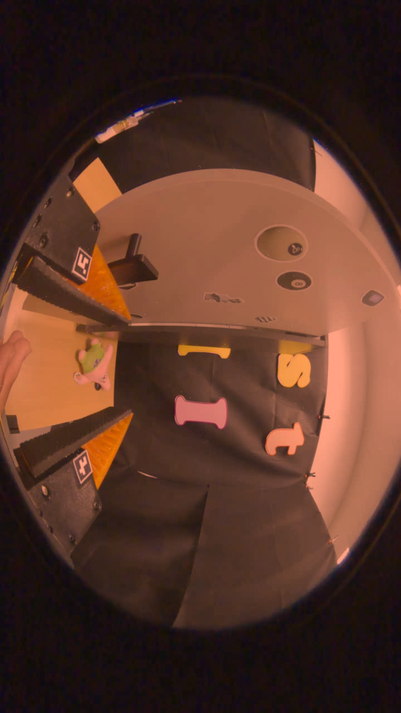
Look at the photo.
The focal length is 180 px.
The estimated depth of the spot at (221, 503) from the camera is 685 millimeters.
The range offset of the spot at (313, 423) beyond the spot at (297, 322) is 487 millimeters.
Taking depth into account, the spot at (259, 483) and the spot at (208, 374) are 727 millimeters apart.
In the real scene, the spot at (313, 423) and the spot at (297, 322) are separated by 859 millimeters, point to point.
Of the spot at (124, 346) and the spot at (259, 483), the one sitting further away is the spot at (124, 346).
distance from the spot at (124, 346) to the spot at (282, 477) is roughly 1352 millimeters
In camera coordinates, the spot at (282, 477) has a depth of 795 millimeters.
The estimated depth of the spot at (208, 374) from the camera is 925 millimeters.
